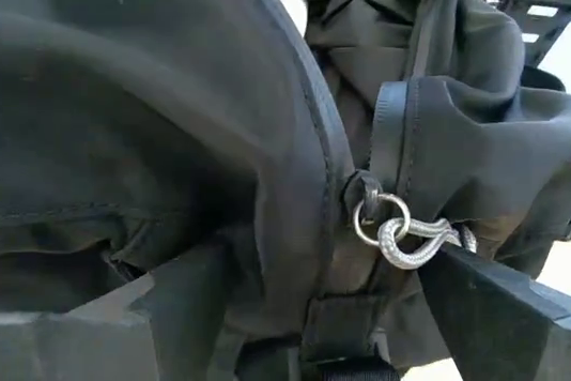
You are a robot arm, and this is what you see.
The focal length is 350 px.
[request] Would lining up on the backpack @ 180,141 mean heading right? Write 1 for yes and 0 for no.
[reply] 0
